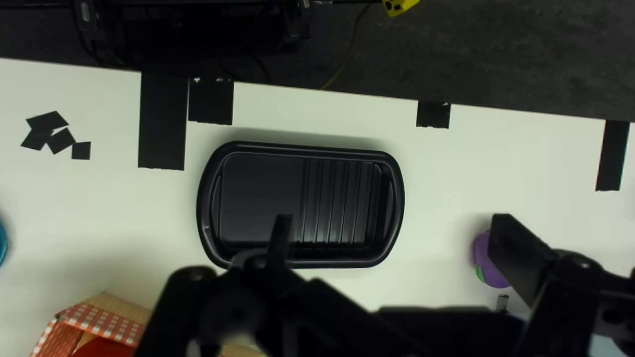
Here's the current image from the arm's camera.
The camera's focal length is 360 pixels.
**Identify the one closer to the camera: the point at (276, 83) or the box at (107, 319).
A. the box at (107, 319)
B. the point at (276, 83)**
A.

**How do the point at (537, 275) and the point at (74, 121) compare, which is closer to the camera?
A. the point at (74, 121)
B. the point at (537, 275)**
B.

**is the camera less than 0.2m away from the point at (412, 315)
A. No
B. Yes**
B.

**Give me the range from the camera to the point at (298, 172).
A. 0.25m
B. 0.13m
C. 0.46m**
C.

